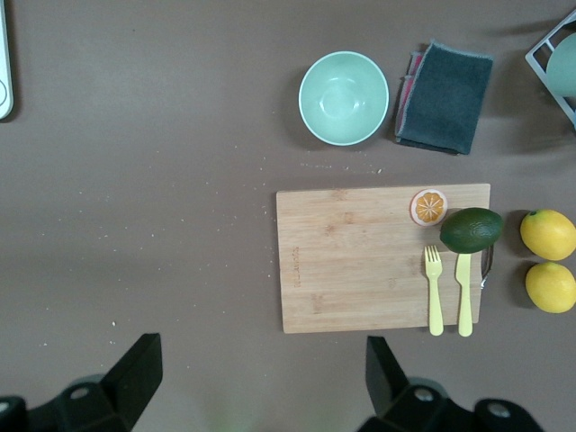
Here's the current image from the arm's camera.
[INFO] the spot at (114, 141) camera depth (m): 0.522
[INFO] pixel of the dark cloth: (446, 96)
